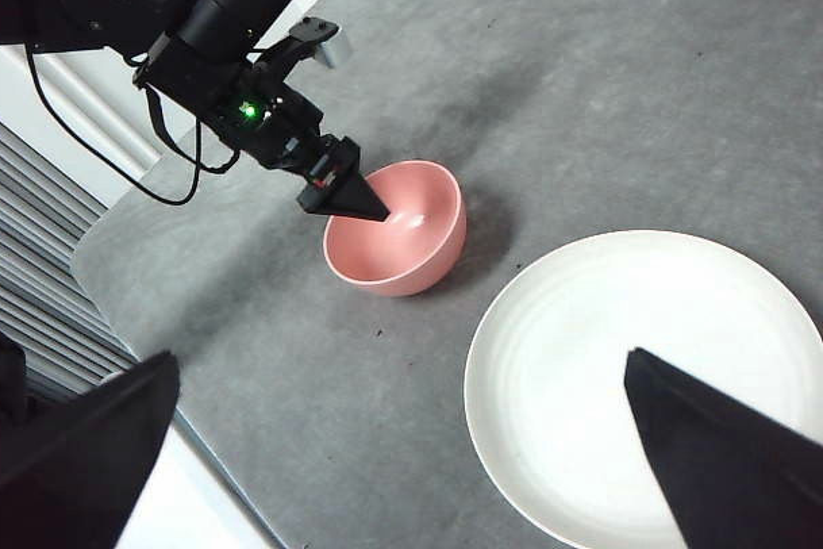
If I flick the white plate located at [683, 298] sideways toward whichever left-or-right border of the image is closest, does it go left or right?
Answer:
Right.
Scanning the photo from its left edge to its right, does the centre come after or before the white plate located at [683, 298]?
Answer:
Before.
